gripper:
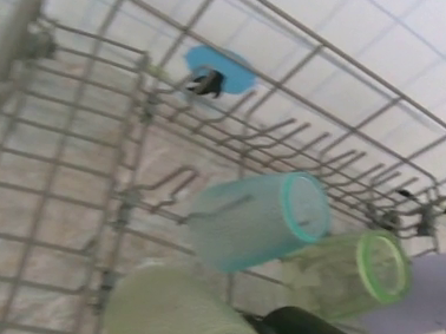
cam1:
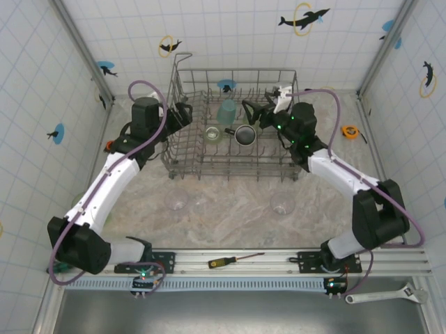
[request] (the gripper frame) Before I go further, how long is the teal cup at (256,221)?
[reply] approximately 117mm
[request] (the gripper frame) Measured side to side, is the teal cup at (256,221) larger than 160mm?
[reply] no
